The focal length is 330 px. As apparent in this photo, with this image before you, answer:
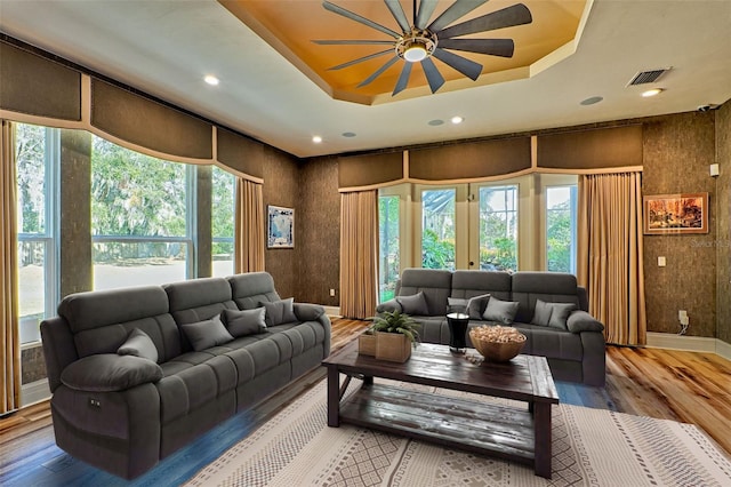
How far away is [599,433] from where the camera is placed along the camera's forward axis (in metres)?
2.23

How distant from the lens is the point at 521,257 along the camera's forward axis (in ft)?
15.6

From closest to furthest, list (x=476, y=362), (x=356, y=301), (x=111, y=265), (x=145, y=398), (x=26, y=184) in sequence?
(x=145, y=398)
(x=476, y=362)
(x=26, y=184)
(x=111, y=265)
(x=356, y=301)

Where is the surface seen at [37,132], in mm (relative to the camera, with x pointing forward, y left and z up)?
(2830, 2790, 946)

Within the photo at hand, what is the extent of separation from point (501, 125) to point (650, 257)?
250 centimetres

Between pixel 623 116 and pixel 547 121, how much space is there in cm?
85

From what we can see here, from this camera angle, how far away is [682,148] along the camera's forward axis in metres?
4.02

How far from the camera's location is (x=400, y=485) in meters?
1.77

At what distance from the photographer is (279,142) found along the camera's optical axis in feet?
17.1

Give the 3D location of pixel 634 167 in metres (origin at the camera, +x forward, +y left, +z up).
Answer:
(4.15, -3.35, 0.95)

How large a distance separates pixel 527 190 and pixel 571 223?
0.73m

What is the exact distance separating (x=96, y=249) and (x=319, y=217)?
3.35 metres

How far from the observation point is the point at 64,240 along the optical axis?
2.90 metres

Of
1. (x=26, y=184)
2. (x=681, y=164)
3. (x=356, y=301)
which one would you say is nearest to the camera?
(x=26, y=184)

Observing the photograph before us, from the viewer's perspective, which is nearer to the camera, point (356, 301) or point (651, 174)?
point (651, 174)

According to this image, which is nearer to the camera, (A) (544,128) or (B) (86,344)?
(B) (86,344)

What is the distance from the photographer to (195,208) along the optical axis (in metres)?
4.22

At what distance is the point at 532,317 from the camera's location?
3.60 meters

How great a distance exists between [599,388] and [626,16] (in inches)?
114

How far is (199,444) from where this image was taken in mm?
2148

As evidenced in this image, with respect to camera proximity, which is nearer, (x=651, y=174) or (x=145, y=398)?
(x=145, y=398)

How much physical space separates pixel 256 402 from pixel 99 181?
2.60 m

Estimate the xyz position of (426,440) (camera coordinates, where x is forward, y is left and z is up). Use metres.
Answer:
(2.03, -0.37, -1.20)
